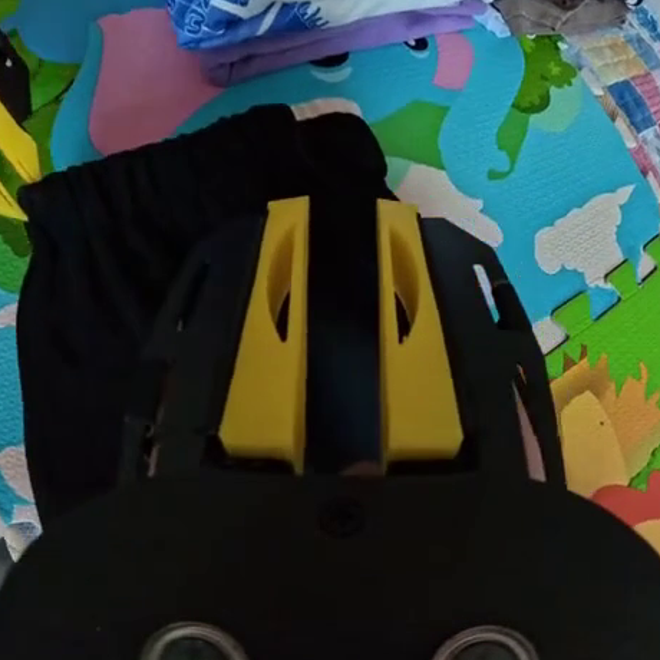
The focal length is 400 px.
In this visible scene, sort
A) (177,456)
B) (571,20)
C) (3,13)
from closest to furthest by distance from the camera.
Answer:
(177,456) < (3,13) < (571,20)

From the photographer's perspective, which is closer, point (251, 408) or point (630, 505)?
point (251, 408)

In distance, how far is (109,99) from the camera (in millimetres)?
296

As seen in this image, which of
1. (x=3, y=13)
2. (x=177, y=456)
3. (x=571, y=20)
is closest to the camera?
(x=177, y=456)

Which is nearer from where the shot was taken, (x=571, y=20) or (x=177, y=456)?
(x=177, y=456)

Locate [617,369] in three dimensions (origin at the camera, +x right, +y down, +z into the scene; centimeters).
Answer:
(28.7, 5.8, 35.5)

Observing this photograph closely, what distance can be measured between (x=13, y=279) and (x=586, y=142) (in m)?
0.606

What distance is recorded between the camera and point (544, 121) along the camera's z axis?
0.377m

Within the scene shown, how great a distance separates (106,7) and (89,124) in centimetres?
15.5

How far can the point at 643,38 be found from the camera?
17.82 inches

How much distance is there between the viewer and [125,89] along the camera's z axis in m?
0.299

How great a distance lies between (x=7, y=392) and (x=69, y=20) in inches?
14.62

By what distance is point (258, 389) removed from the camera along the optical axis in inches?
2.89

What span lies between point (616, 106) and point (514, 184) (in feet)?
0.858

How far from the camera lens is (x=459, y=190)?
1.142 ft

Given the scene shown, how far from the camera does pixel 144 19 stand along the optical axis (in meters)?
0.305

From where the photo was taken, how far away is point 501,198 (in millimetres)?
354

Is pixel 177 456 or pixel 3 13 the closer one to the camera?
pixel 177 456

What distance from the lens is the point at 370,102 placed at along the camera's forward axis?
343 millimetres

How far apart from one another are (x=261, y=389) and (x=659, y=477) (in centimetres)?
49.0

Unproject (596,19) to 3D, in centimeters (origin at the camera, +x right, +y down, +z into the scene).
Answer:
(41.8, -43.9, 40.4)

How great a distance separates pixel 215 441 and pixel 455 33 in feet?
1.632

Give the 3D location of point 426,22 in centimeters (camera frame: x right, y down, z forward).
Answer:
(10.7, -32.2, 33.8)
